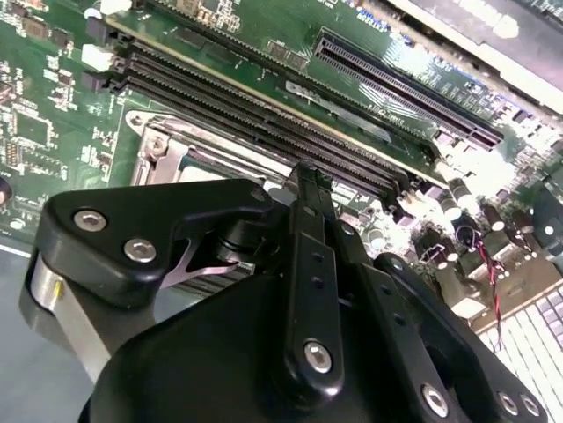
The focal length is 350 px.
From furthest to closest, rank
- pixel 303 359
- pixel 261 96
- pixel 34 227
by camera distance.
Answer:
1. pixel 34 227
2. pixel 261 96
3. pixel 303 359

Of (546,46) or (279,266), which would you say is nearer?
(546,46)

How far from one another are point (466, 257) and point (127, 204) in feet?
0.621

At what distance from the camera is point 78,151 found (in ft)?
0.569

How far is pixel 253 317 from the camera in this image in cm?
7.4

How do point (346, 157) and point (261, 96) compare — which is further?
point (346, 157)

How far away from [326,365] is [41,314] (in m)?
0.066

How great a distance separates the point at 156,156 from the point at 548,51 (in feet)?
0.494

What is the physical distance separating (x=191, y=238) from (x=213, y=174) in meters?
0.079

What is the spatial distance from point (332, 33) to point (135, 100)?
0.090m

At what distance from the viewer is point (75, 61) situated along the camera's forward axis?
145mm

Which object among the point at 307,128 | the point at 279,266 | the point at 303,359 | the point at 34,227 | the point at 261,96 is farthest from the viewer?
the point at 34,227

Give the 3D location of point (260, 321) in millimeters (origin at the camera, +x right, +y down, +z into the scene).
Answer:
(-4, 24, 74)

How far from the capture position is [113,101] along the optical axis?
6.13 inches

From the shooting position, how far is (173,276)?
92 mm

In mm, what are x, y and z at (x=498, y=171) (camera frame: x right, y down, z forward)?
(107, -19, 169)

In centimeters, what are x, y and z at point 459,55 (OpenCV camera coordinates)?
(3.7, -3.2, 7.2)

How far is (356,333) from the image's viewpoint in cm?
8.3

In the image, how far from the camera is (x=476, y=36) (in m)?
0.069

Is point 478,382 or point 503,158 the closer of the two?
point 478,382

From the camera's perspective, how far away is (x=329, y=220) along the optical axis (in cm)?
12.3

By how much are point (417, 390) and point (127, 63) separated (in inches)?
5.71

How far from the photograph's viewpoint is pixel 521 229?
0.178 metres
